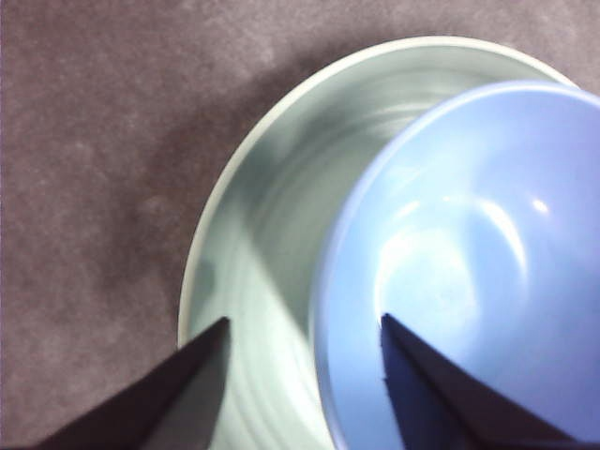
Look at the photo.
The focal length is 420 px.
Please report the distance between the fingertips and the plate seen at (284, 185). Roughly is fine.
The fingertips are 0.05 m from the plate seen at (284, 185).
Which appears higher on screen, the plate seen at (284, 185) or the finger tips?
In the photo, the plate seen at (284, 185) appears higher than the finger tips.
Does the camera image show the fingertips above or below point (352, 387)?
The fingertips appear above point (352, 387) in the camera image.
